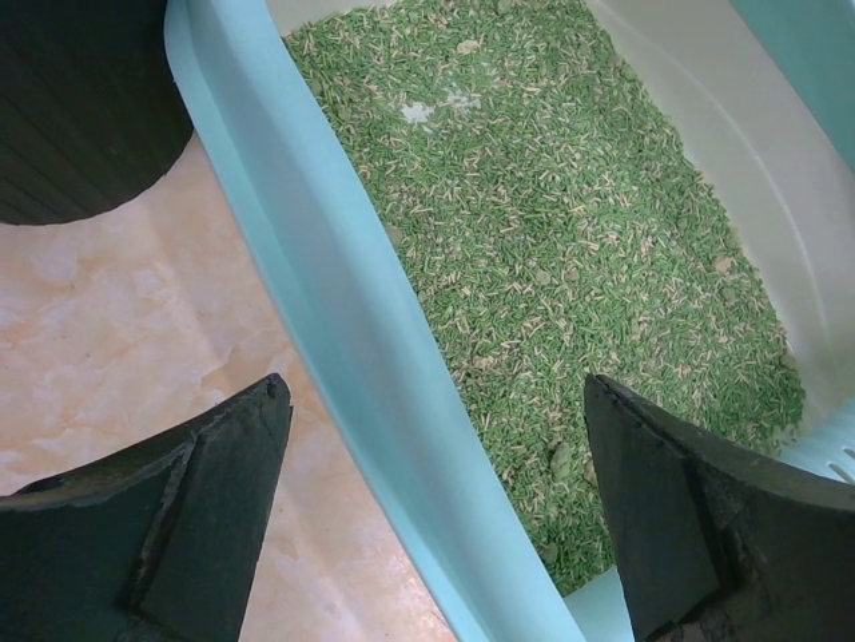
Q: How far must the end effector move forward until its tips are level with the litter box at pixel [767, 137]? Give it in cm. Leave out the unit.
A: 23.6
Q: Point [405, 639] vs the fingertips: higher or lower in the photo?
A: lower
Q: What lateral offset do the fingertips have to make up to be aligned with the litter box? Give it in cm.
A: 21.9 right
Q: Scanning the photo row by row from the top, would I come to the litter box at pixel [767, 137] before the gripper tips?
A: yes
